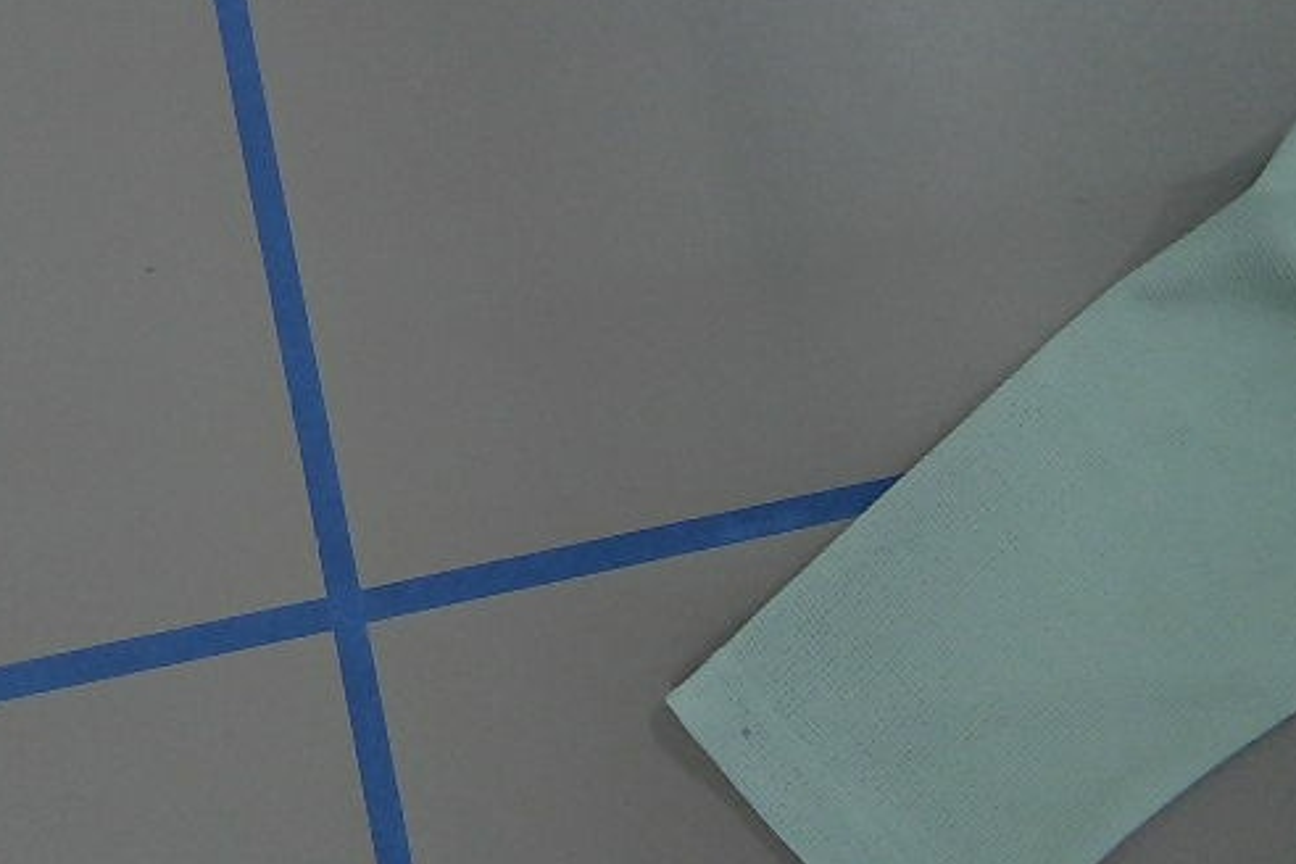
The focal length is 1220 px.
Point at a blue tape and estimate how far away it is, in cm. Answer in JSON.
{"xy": [551, 565], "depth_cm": 37.1}
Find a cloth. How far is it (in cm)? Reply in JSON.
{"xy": [1102, 588], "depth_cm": 38.0}
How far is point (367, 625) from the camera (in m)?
0.365
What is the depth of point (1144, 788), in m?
0.372
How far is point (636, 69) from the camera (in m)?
0.395
